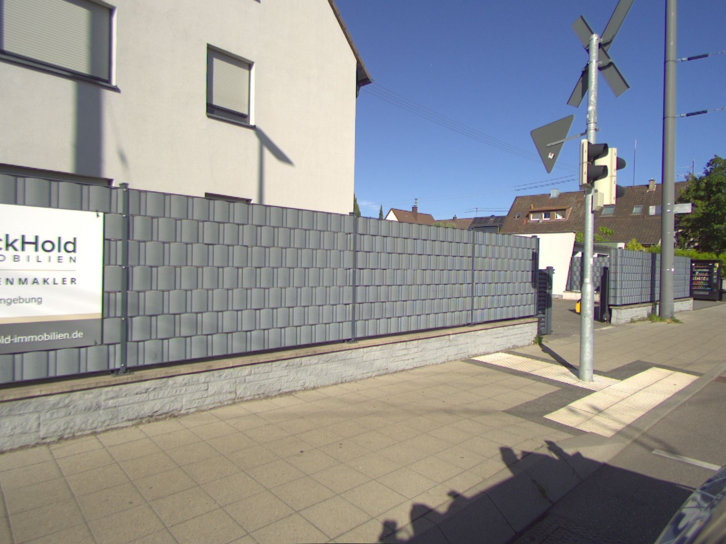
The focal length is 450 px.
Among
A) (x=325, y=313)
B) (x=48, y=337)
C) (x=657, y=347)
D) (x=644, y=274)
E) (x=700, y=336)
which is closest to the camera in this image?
(x=48, y=337)

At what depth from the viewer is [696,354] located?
8.19 m

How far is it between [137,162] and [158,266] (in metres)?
5.25

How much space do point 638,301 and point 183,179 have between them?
12.0m

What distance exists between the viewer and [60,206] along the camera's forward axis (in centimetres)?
325

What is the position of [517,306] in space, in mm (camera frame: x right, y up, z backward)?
(2684, -572, -7970)

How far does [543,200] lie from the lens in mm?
56530

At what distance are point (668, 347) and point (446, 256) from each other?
17.3 ft

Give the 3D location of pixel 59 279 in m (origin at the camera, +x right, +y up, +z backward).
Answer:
(-2.25, -0.05, -3.27)

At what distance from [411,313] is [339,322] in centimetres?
130

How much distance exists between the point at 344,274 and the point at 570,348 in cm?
490

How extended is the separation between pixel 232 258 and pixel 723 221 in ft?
121

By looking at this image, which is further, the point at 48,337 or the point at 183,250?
the point at 183,250

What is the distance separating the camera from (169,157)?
8.49m

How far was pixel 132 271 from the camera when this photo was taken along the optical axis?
142 inches

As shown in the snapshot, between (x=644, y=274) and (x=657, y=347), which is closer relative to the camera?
(x=657, y=347)

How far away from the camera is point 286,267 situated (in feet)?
15.2

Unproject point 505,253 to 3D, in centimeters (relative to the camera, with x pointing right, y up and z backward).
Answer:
(239, 31, -767)

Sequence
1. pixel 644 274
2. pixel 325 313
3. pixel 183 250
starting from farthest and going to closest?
pixel 644 274
pixel 325 313
pixel 183 250

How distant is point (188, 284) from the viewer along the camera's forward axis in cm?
393

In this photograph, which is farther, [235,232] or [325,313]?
[325,313]

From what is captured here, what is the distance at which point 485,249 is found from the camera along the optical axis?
7.27 metres

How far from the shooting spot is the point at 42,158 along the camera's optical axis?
6.98 metres
